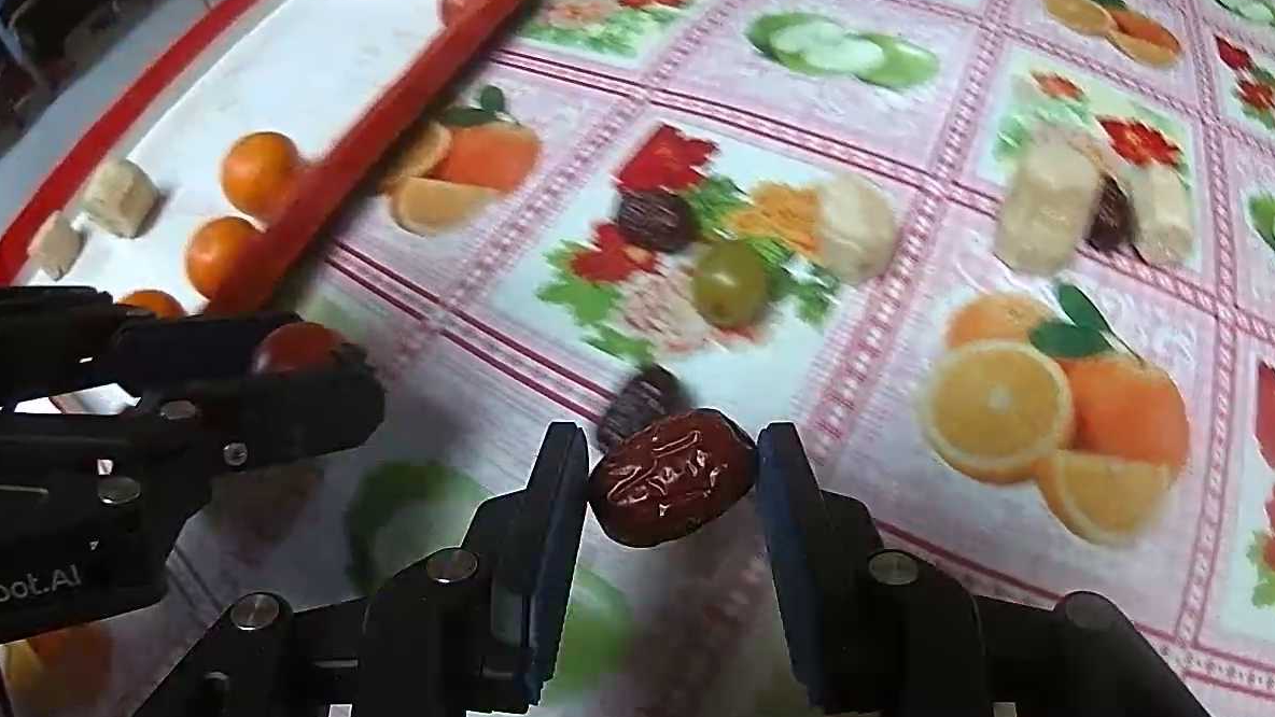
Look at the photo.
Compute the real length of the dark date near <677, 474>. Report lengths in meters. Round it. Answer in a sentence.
Taking its longest dimension, the dark date near <677, 474> measures about 0.03 m.
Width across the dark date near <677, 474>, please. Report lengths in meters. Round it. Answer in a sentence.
The physical width of the dark date near <677, 474> comes out to 0.02 m.
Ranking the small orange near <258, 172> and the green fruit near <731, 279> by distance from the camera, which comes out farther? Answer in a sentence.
Out of the small orange near <258, 172> and the green fruit near <731, 279>, the one further from the camera is the small orange.
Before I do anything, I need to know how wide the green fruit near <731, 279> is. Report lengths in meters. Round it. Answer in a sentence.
The estimated width of the green fruit near <731, 279> is 0.02 m.
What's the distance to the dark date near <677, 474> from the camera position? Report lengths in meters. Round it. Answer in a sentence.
The camera sees the dark date near <677, 474> at a depth of 0.11 m.
